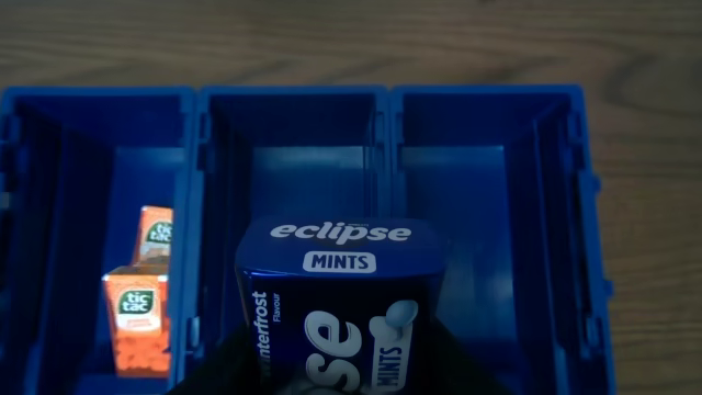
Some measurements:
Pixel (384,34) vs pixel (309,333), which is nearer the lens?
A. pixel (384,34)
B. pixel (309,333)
B.
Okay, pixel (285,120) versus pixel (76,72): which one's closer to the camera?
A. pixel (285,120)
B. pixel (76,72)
A.
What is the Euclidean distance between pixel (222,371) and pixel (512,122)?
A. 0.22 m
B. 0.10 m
A.
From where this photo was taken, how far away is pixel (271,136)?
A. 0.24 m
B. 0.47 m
A.
